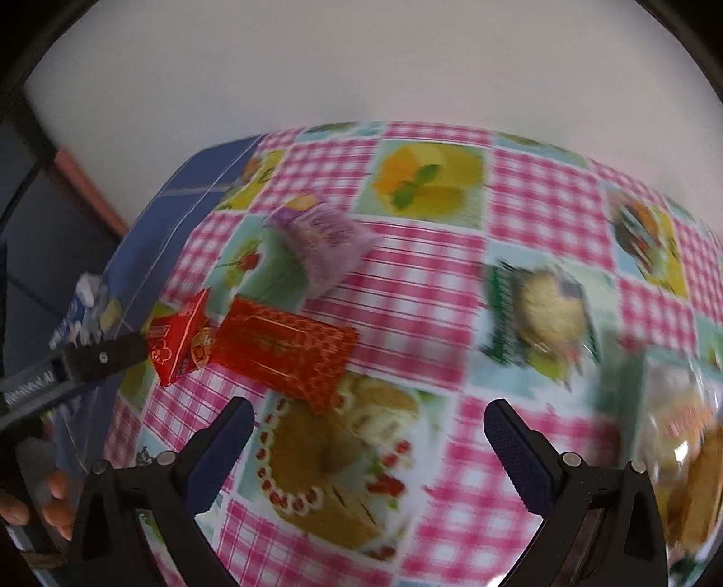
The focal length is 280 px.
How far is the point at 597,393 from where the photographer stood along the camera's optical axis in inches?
5.25

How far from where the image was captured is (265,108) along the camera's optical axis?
31.8cm

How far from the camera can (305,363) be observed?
17.0cm

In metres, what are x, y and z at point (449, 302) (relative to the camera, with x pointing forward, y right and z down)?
(0.182, 0.056, -0.010)

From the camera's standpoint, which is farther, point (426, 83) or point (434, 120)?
point (434, 120)

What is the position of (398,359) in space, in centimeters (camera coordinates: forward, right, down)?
(17.3, 2.0, 2.6)

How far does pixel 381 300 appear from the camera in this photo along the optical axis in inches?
7.62

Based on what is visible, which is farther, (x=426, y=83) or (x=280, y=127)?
(x=280, y=127)

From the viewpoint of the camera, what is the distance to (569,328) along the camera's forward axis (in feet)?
0.451

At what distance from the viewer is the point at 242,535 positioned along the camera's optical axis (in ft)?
0.444

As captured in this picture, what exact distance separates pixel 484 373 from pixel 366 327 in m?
0.083

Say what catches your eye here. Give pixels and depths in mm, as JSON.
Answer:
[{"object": "red packet", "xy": [181, 337], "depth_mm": 158}, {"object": "green-edged packet", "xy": [542, 312], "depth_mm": 144}]

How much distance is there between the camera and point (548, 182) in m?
0.202

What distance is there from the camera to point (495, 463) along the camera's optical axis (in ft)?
0.438

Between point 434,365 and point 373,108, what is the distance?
313 mm

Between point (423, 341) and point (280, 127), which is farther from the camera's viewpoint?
point (280, 127)

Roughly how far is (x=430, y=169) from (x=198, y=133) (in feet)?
1.593

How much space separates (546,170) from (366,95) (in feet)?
0.745
